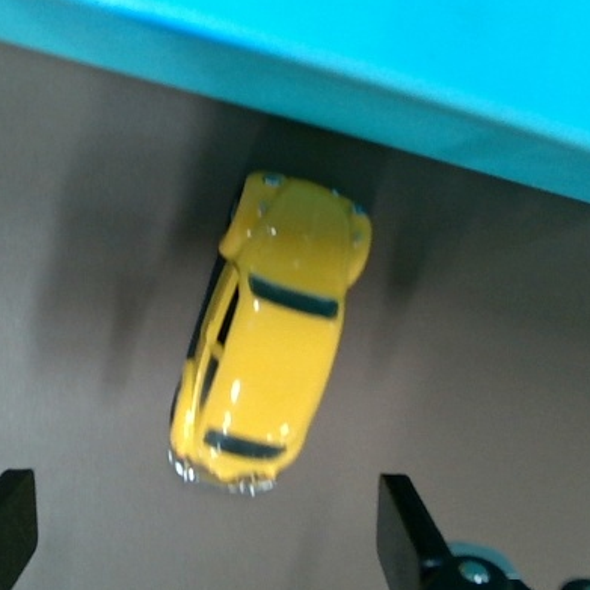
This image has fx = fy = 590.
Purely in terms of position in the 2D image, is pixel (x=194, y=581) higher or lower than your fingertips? lower
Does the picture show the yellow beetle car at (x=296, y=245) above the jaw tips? yes
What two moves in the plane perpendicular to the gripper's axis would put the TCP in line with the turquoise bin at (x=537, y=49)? right 122 millimetres / up 139 millimetres
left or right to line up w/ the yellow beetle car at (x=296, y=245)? right
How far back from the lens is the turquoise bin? 223 millimetres
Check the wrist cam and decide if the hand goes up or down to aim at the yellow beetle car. up
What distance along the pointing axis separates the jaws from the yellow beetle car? 30 millimetres
